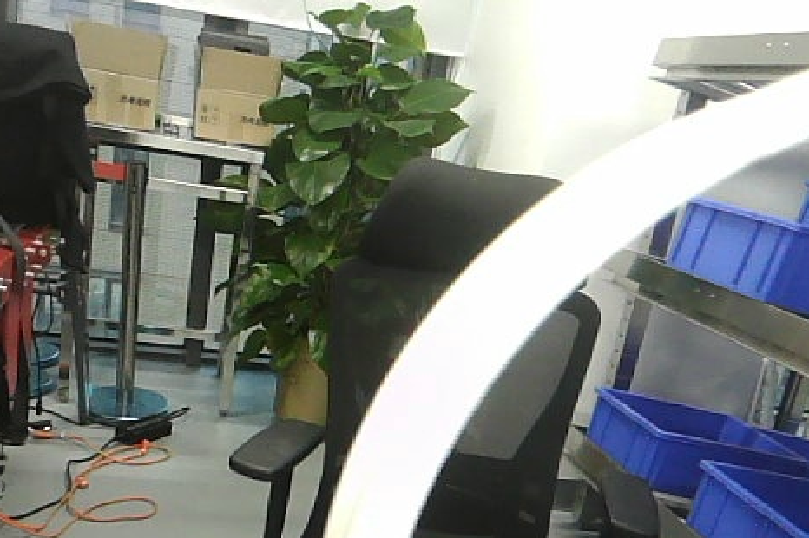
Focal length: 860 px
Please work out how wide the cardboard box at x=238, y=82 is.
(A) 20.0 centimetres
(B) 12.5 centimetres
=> A
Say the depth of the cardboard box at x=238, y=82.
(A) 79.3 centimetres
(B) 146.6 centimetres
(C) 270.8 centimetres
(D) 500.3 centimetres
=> C
